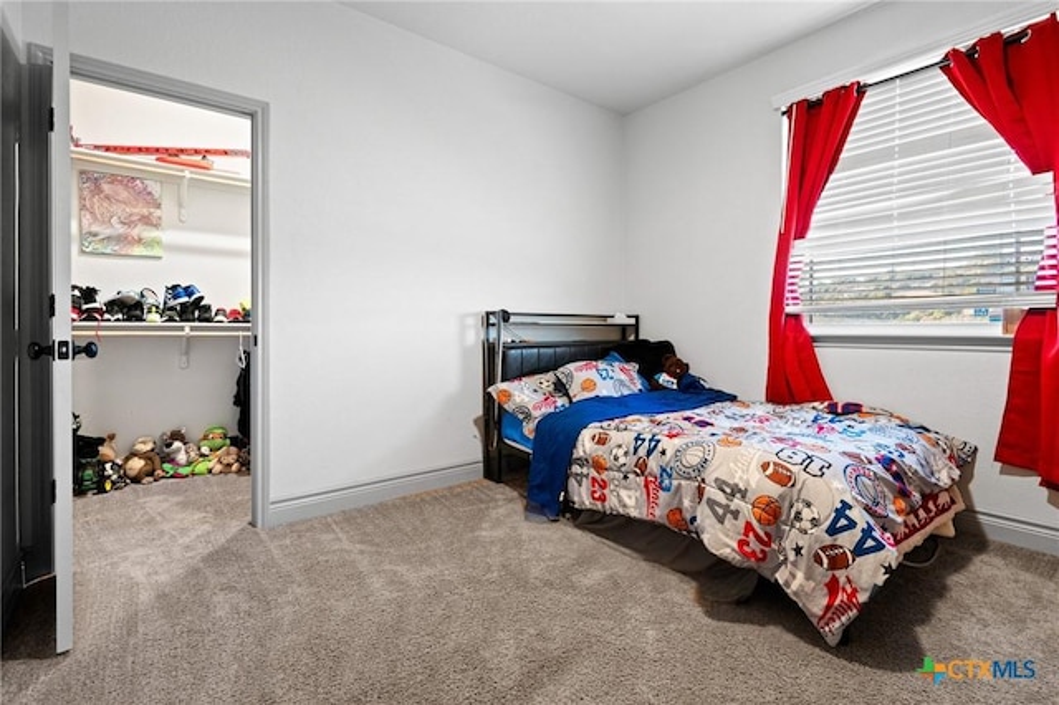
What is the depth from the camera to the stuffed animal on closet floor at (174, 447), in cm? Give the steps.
Edges: (175, 428), (175, 467)
Physical size across the line of sight: about 26.3 cm
Size in the image = 467 - 428 = 39 px
Focal length: about 510 px
Distance = focal length * physical size / size in the image = 510 * 26.3 / 39 = 343.9 cm
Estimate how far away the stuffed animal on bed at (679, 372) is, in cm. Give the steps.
Edges: (651, 381), (706, 382)
Physical size across the line of sight: about 37.0 cm
Size in the image = sqrt((706 - 651)^2 + (382 - 381)^2) = 55 px
Distance = focal length * physical size / size in the image = 510 * 37.0 / 55 = 343.1 cm
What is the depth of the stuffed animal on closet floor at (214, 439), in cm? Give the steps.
Edges: (198, 442), (230, 442)
Physical size across the line of sight: about 23.0 cm
Size in the image = 230 - 198 = 32 px
Distance = focal length * physical size / size in the image = 510 * 23.0 / 32 = 366.6 cm
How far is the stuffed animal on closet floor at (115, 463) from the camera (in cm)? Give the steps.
Edges: (104, 436), (119, 488)
Physical size across the line of sight: about 33.7 cm
Size in the image = sqrt((119 - 104)^2 + (488 - 436)^2) = 54 px
Distance = focal length * physical size / size in the image = 510 * 33.7 / 54 = 318.3 cm
